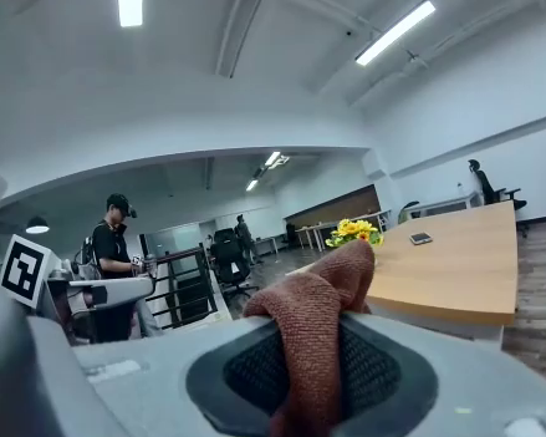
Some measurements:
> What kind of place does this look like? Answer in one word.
Office
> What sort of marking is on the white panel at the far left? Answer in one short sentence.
It has a black-and-white square marker pattern printed on it.
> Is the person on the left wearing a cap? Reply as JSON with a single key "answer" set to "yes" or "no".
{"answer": "yes"}
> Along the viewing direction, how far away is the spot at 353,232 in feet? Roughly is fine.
2
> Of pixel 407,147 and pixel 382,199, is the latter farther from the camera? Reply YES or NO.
YES
